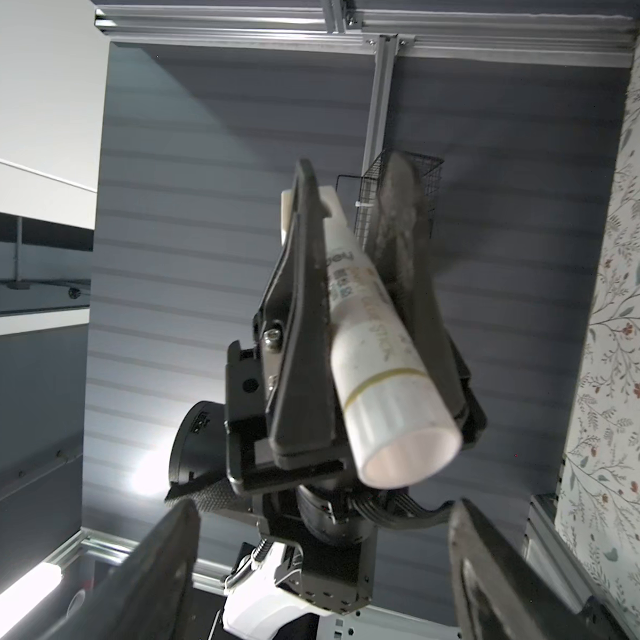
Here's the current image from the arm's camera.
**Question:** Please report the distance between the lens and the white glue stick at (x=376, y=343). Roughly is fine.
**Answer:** 4 inches.

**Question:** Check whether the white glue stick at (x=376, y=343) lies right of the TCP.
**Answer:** Yes.

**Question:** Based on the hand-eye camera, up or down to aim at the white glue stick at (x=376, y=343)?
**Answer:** Up.

